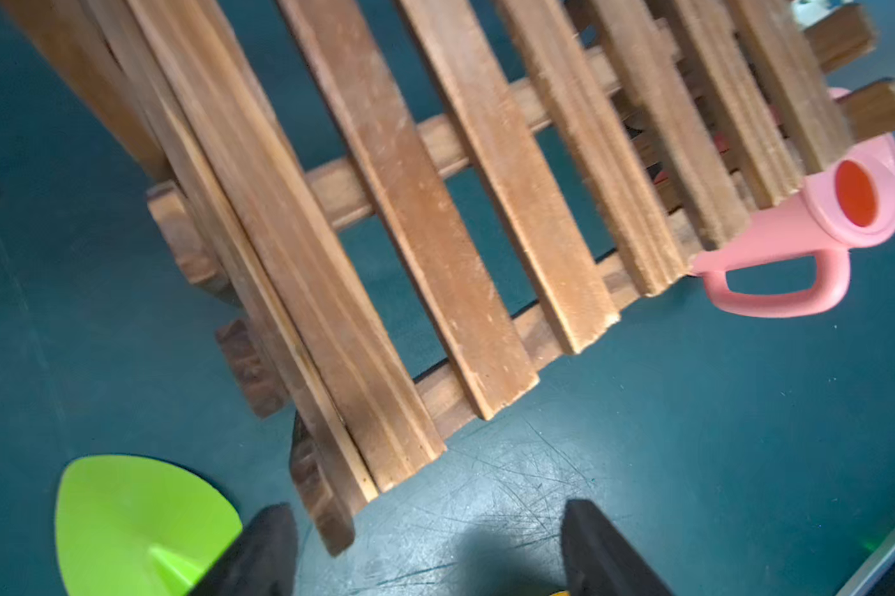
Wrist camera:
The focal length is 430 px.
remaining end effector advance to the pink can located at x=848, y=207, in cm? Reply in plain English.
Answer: 18.5 centimeters ahead.
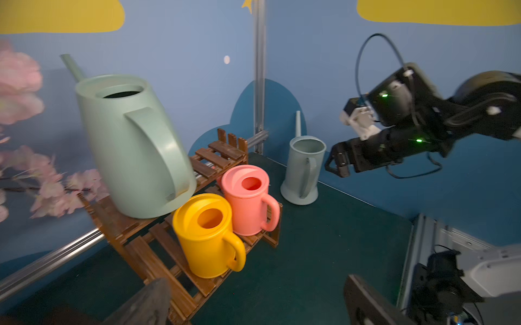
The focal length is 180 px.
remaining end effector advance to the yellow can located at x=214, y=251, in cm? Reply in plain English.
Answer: 14.1 centimeters ahead.
